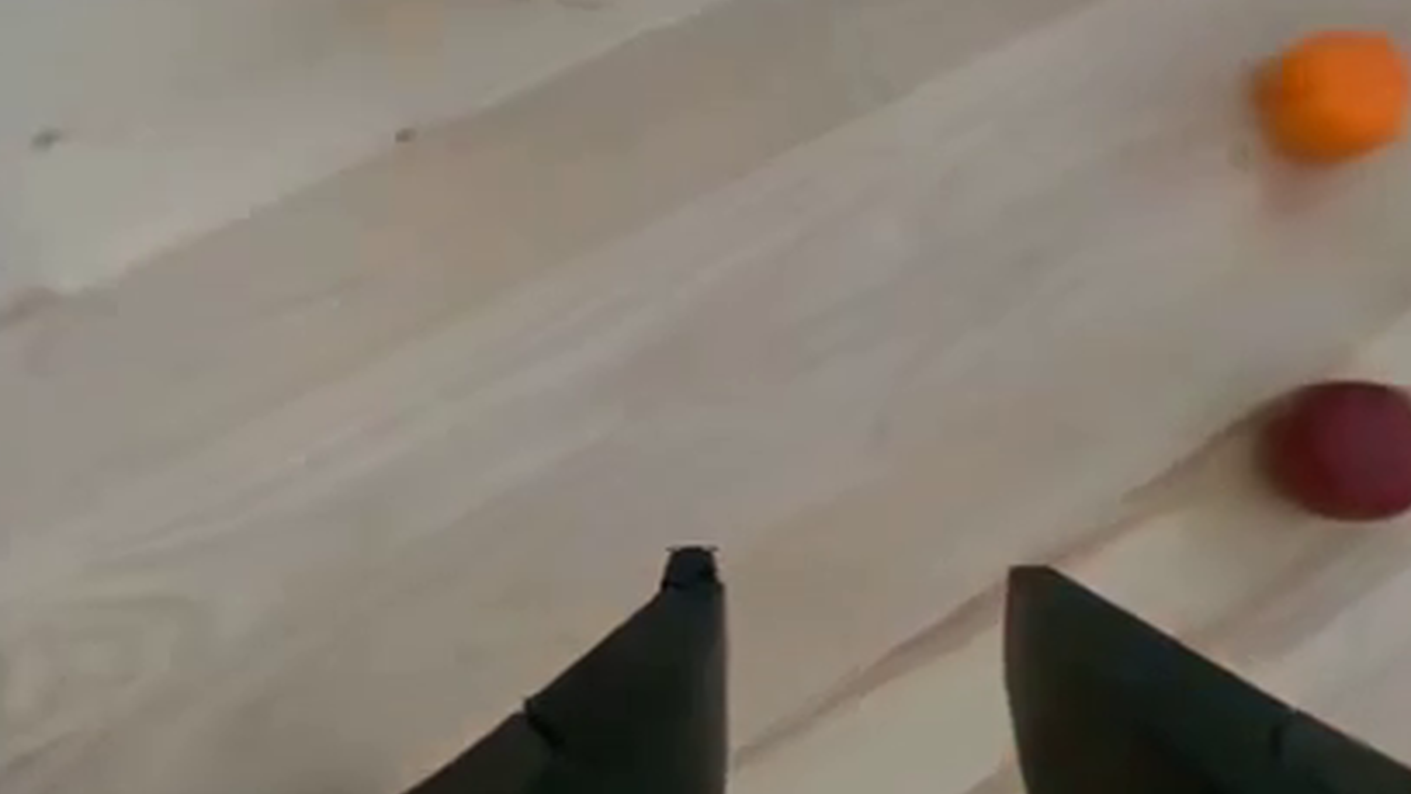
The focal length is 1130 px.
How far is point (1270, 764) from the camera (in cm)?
6.7
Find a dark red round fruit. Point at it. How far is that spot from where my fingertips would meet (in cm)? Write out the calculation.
Where the fingertips would meet: at (862, 606), depth ~ 11.0 cm
Dark red round fruit: at (1353, 455), depth ~ 32.3 cm
Ahead = object depth - fingertip depth = 32.3 - 11.0 = 21.3 cm
Right of the fingertips ~ 16.2 cm
Down from the fingertips ~ -0.6 cm
Distance = sqrt(ahead**2 + right**2 + down**2) = sqrt(21.3**2 + 16.2**2 + (-0.6)**2) = 26.8 cm
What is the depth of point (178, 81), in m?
0.279
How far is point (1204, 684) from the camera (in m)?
0.079
